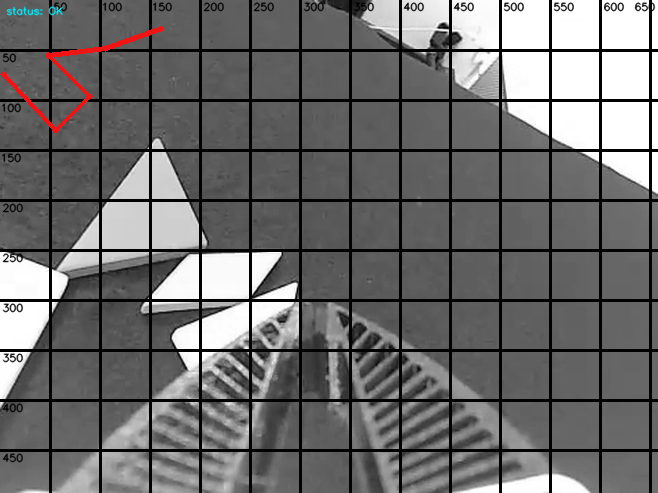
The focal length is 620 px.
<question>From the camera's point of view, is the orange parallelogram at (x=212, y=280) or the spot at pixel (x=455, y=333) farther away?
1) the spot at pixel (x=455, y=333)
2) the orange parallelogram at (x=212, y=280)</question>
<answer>1</answer>
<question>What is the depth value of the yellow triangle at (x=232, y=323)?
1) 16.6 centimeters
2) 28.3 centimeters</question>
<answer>2</answer>
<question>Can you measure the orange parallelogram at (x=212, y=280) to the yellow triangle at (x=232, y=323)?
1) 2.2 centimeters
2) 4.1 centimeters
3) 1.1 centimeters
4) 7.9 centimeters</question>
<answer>1</answer>
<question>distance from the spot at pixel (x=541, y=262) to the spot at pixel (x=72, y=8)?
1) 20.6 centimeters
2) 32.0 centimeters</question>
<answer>2</answer>
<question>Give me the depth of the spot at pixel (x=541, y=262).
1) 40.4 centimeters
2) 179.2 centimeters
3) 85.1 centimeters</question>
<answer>1</answer>
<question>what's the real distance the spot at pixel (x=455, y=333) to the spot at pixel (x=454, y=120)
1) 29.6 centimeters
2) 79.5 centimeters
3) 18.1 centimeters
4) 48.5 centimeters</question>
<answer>3</answer>
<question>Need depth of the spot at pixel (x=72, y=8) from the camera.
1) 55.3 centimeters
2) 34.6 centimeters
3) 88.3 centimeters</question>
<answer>2</answer>
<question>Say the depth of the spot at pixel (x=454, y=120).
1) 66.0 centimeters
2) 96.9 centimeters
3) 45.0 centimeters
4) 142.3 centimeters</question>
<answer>3</answer>
